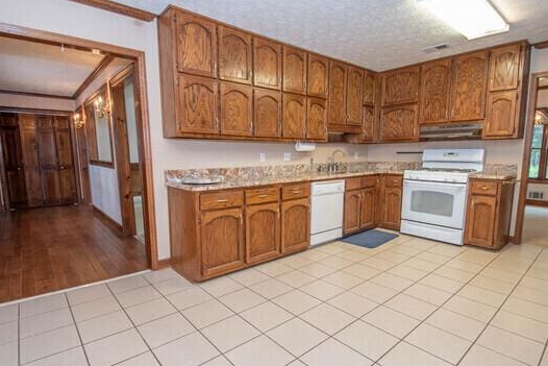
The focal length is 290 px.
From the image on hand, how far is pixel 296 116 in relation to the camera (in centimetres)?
371

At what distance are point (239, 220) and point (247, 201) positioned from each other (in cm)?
20

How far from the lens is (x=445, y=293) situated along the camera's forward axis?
257 centimetres

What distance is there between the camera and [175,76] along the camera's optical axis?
8.71ft

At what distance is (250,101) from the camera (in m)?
3.21

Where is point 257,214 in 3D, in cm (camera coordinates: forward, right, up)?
(302, -17, -33)

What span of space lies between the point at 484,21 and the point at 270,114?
227 centimetres

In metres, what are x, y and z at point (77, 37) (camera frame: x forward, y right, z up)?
(2.42, -1.67, 1.24)

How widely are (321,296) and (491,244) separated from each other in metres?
2.53

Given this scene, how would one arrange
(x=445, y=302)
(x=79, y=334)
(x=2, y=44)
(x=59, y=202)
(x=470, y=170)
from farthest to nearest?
(x=59, y=202) → (x=470, y=170) → (x=2, y=44) → (x=445, y=302) → (x=79, y=334)

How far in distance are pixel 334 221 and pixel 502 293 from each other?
1.84 meters

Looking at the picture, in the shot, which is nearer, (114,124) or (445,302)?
(445,302)

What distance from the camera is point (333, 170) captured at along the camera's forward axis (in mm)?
4665

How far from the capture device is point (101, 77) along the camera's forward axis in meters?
4.34

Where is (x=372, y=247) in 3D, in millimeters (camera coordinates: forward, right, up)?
(3756, 1266, -835)

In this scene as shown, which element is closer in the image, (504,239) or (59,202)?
(504,239)

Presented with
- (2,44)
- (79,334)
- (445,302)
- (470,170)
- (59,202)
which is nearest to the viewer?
(79,334)

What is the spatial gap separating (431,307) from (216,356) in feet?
5.67

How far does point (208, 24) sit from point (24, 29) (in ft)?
4.83

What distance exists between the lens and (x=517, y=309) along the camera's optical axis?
2.34 meters

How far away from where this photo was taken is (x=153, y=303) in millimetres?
2365

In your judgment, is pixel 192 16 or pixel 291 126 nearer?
pixel 192 16

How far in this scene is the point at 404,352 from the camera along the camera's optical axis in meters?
1.81
